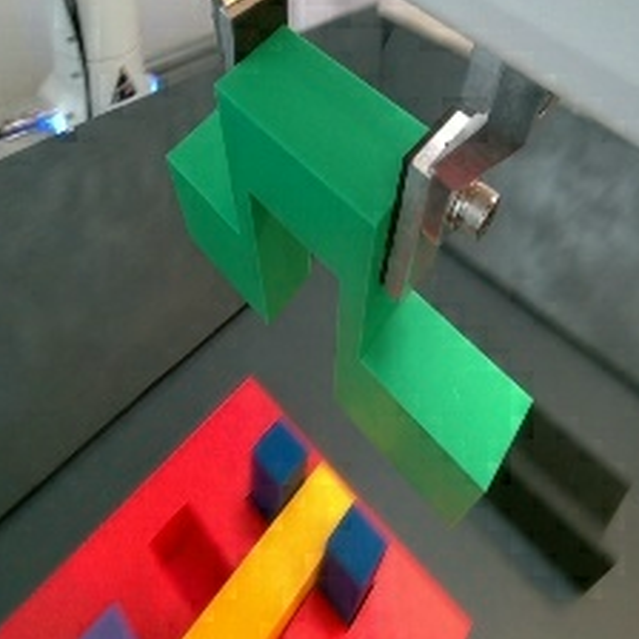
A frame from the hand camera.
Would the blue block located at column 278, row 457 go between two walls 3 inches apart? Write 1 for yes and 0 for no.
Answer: 1
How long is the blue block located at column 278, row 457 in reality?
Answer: 2.0 inches
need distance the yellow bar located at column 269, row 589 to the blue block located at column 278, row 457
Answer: 2.5 inches
